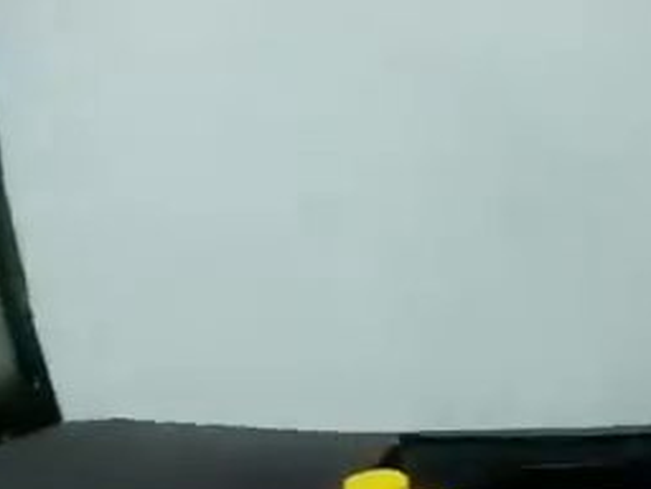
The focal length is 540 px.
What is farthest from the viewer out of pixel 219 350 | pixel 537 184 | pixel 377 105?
pixel 219 350

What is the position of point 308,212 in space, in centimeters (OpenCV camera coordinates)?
(-1.9, -3.7, 63.9)

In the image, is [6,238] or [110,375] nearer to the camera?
[110,375]

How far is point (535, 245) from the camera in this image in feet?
1.707

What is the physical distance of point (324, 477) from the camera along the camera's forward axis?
501mm

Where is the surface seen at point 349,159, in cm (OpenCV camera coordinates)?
(3.0, -9.6, 60.8)

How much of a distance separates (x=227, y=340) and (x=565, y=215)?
46.4 centimetres

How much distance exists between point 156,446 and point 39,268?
0.468m

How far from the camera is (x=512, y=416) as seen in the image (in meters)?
0.542

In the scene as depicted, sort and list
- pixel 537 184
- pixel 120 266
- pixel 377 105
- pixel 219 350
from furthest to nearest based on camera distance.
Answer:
1. pixel 120 266
2. pixel 219 350
3. pixel 377 105
4. pixel 537 184

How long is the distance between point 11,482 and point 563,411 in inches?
26.92

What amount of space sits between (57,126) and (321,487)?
739 mm

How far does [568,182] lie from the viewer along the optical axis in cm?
49.7

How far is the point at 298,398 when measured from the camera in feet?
2.199

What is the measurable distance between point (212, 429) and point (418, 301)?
357mm

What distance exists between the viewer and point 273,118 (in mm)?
648

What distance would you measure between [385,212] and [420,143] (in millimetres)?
86

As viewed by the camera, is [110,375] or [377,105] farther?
[110,375]

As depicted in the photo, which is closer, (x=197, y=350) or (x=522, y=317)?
(x=522, y=317)

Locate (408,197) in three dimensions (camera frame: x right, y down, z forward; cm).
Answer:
(9.0, -5.2, 58.0)

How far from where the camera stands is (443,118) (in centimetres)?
55.2

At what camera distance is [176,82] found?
27.98 inches

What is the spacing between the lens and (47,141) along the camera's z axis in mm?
866
